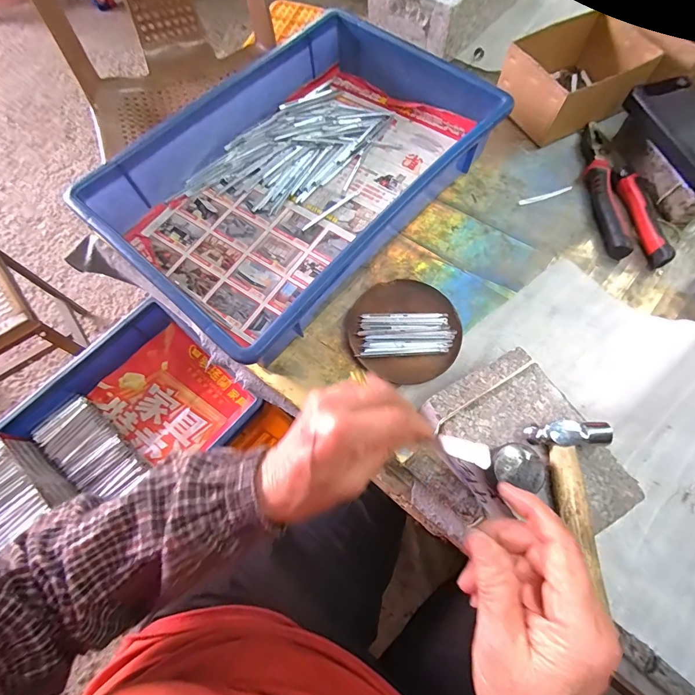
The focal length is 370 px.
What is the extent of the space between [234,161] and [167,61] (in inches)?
18.40

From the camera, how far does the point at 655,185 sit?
1.471 ft

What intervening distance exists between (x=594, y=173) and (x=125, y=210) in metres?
0.562

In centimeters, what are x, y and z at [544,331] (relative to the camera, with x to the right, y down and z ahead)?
(21.1, -1.7, 40.0)

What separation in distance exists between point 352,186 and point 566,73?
365 millimetres

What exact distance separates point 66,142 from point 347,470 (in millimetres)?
1542

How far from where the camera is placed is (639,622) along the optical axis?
0.302 meters

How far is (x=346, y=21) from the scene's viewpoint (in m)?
0.492

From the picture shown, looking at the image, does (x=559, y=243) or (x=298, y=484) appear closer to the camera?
(x=298, y=484)

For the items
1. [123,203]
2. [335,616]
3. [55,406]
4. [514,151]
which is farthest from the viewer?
[55,406]

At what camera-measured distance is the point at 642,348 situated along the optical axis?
37.3cm

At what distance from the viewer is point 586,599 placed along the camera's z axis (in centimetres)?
17.8

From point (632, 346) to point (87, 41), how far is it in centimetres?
183.5

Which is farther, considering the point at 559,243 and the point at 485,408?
the point at 559,243

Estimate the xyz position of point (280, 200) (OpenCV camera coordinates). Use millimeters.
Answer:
(-84, -182, 466)

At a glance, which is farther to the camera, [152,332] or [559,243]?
[152,332]

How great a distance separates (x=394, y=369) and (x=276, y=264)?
0.184m

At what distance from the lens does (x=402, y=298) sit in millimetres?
405

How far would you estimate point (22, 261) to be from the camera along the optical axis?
3.586ft

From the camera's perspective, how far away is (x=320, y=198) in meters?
0.467

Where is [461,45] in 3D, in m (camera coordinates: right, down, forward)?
(0.167, -0.443, 0.553)

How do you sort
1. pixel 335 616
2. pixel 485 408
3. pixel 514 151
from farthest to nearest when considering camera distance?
pixel 514 151, pixel 335 616, pixel 485 408

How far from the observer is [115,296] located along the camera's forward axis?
1047 millimetres
